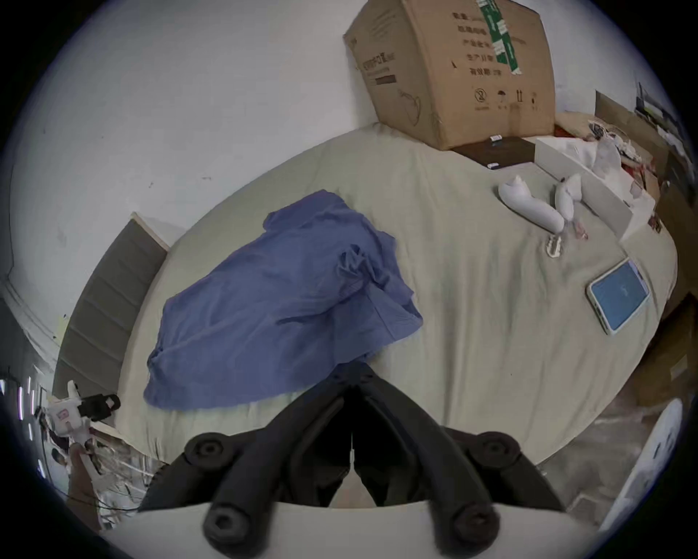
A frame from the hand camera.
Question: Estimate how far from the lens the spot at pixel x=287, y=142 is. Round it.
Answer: 84 centimeters

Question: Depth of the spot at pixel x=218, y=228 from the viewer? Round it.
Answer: 67 centimeters

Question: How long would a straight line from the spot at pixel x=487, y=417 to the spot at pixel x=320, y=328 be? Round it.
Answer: 21 centimeters

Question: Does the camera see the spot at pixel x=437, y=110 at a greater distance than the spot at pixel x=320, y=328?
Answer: yes

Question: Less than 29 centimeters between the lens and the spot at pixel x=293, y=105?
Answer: no

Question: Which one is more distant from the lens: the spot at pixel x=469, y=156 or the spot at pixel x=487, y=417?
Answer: the spot at pixel x=469, y=156

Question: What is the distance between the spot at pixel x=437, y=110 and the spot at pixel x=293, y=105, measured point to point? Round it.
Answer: 71 centimeters

